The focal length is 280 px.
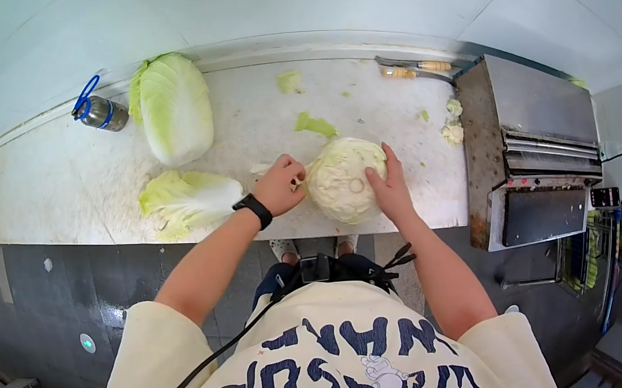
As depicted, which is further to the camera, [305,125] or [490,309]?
[305,125]

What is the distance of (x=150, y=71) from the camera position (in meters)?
0.486

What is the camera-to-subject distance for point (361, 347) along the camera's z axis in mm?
259

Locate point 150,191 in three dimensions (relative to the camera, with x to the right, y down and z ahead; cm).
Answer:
(-37.8, -1.1, 58.1)

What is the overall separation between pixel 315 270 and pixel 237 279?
111.3 centimetres

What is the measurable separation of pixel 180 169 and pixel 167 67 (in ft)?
0.804

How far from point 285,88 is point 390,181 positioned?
0.326 m

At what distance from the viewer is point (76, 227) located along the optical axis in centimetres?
62.0

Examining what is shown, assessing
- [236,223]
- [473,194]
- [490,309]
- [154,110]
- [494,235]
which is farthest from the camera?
[473,194]

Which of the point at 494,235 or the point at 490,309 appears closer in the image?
the point at 490,309

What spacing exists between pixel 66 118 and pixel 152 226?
1.662 ft

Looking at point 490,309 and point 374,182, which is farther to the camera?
point 374,182

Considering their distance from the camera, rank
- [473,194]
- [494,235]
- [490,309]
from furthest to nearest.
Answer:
[473,194] → [494,235] → [490,309]

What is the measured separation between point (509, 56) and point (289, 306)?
80.9 cm

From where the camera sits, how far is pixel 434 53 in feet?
1.913

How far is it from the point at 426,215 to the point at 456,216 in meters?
0.090

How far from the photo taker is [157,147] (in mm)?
498

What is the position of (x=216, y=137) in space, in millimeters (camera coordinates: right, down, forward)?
(-217, -133, 613)

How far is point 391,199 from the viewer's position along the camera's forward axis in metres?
0.491

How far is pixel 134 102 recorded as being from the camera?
0.501 meters

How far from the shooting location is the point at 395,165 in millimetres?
524

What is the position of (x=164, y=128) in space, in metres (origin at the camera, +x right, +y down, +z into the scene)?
(-0.288, -0.135, 0.488)

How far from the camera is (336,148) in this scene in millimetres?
550
